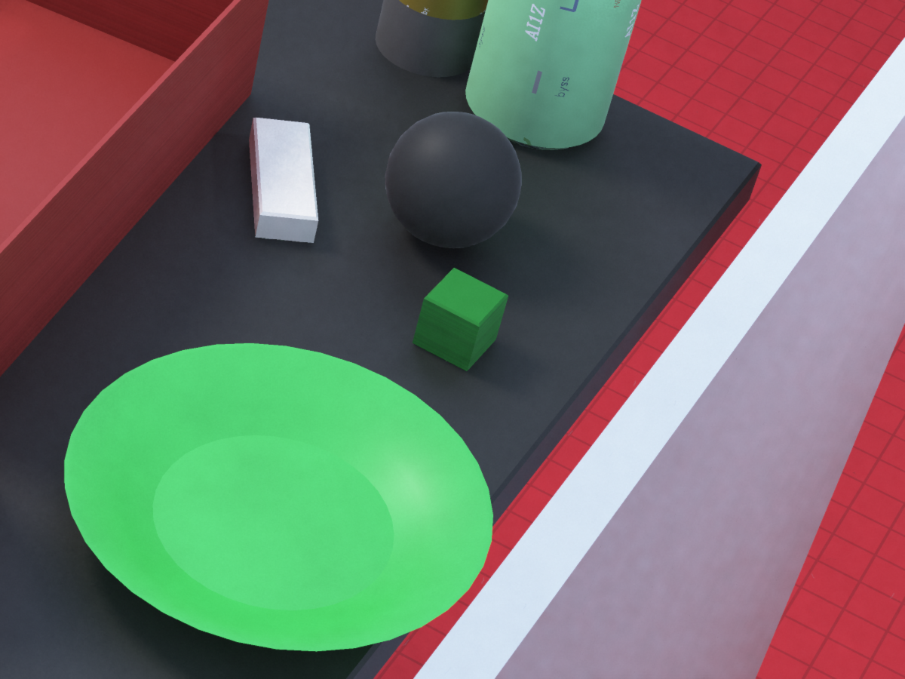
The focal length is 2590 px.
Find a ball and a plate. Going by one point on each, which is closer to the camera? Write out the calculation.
Ball: pixel (453, 179), depth ≈ 131.7 cm
Plate: pixel (278, 497), depth ≈ 119.3 cm
Compare the depths: 119.3 < 131.7
Closer: plate
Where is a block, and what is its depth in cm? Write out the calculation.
Pixel: (460, 319)
Edge pixels: (440, 357), (479, 281)
Size in pixels = √((479 − 440)² + (357 − 281)²) = 85 px
Real size ≈ 4.3 cm
Distance from the camera = focal length × real size ÷ size in pixels = 2590 × 4.3 ÷ 85 = 131.0 cm
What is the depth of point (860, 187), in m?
1.042
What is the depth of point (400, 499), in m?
1.205
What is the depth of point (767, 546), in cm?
137.2
